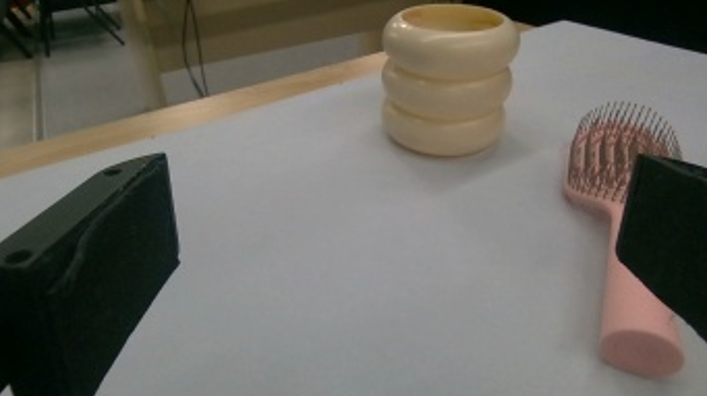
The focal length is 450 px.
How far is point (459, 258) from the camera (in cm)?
26.8
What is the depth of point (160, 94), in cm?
155.9
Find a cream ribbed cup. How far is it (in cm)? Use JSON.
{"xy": [448, 81], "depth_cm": 32.7}
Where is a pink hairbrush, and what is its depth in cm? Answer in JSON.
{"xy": [637, 326], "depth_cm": 19.2}
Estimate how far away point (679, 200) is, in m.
0.08
